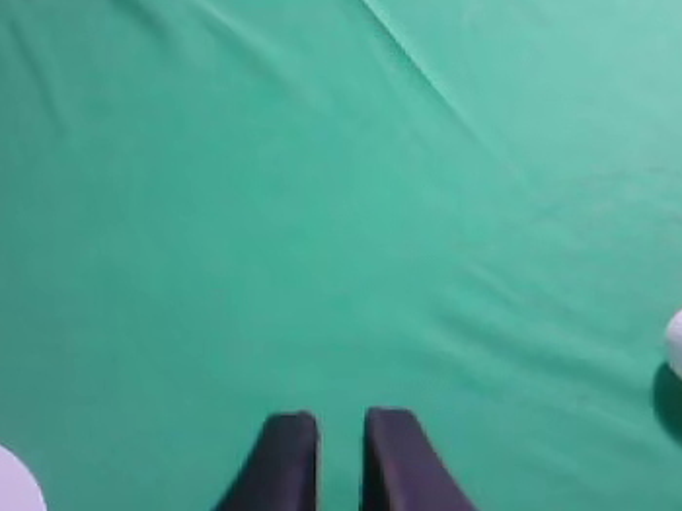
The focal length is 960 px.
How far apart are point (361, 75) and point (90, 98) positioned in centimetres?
17.0

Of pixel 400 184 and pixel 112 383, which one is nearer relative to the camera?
pixel 112 383

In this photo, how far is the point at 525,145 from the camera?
56.3cm

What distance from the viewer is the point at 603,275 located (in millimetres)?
502

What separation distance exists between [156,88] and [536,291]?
270 mm

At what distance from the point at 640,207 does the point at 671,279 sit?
0.049 metres

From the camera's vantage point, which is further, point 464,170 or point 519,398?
point 464,170

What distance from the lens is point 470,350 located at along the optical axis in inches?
18.78

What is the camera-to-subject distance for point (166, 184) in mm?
549

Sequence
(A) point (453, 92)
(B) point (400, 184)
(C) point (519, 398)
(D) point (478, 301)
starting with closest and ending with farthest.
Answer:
(C) point (519, 398) < (D) point (478, 301) < (B) point (400, 184) < (A) point (453, 92)

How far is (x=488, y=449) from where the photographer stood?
1.459 ft

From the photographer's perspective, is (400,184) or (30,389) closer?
(30,389)

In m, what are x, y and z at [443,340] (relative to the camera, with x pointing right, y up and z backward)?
(0.051, -0.042, -0.481)

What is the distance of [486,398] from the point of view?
1.511ft

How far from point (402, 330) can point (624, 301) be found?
0.115m

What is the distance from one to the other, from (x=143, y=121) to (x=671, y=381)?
0.333 meters

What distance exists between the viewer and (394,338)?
18.98 inches

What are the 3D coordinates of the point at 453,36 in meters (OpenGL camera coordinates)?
(0.073, 0.143, -0.624)

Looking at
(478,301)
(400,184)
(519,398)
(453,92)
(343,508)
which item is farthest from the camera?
(453,92)

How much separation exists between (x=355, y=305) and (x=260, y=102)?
0.537 ft

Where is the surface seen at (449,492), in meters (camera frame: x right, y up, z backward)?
(0.011, -0.024, -0.097)

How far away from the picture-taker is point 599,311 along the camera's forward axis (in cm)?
48.9

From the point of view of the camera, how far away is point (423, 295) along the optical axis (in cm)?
49.7
